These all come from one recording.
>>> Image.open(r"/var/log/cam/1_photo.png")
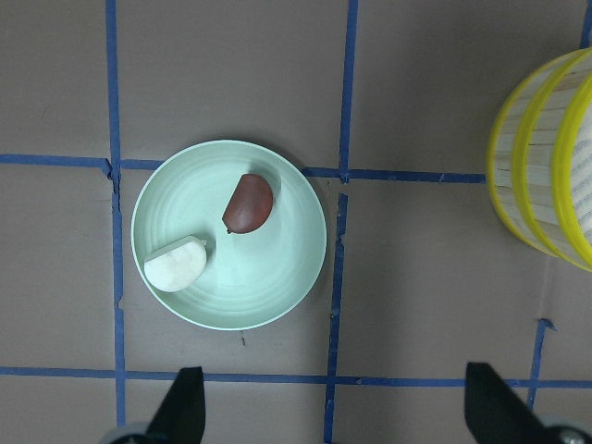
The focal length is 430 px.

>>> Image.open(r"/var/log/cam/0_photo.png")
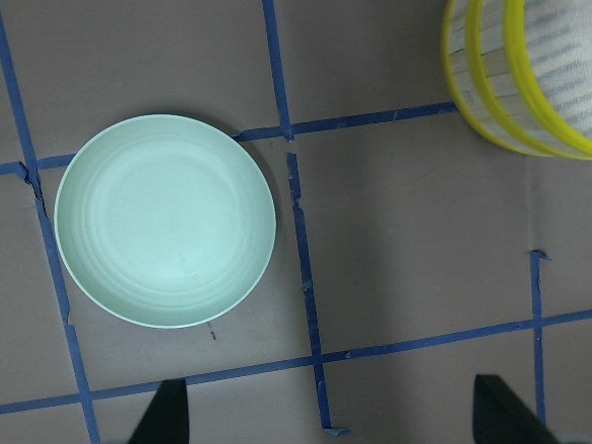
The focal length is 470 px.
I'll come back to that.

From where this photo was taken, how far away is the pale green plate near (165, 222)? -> I'd say 45.5 centimetres.
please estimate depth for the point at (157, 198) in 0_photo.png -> That's 45.0 centimetres.
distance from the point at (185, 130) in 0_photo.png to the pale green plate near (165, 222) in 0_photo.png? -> Close to 9.2 centimetres.
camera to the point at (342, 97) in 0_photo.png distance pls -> The point at (342, 97) in 0_photo.png sits about 45.2 centimetres away.
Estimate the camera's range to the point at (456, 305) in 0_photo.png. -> I'd estimate 50.0 centimetres.
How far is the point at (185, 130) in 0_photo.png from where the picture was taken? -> It's 42.8 centimetres away.
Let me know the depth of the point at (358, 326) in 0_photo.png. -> Depth: 49.5 centimetres.
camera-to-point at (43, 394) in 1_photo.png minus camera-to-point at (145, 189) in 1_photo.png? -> The point at (43, 394) in 1_photo.png is farther by 6.6 centimetres.
